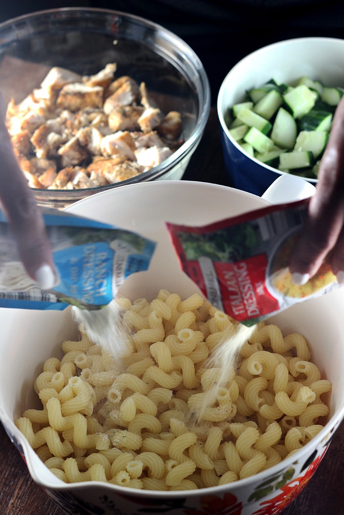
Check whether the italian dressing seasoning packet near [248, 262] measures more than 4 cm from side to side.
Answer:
yep
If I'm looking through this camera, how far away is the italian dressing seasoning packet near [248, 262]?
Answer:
48.6 cm
